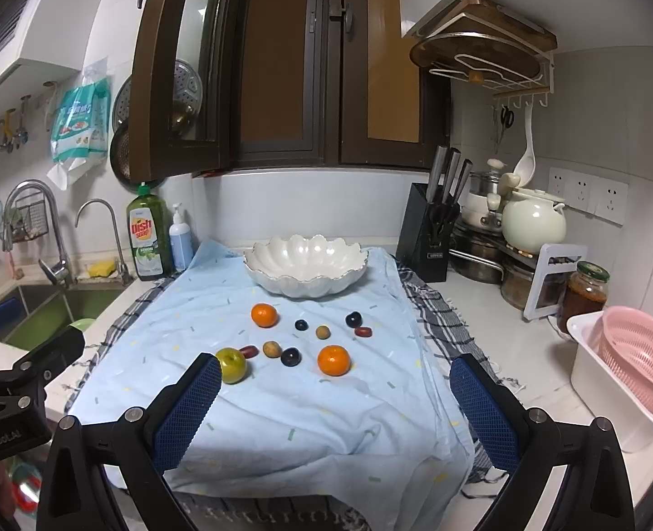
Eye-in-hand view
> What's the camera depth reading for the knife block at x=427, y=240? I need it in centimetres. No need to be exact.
62 centimetres or so.
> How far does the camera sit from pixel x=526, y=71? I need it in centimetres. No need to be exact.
The camera is 39 centimetres from pixel x=526, y=71.
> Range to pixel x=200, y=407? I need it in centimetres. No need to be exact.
Depth: 9 centimetres.
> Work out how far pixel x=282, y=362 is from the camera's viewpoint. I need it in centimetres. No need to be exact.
38 centimetres or so.
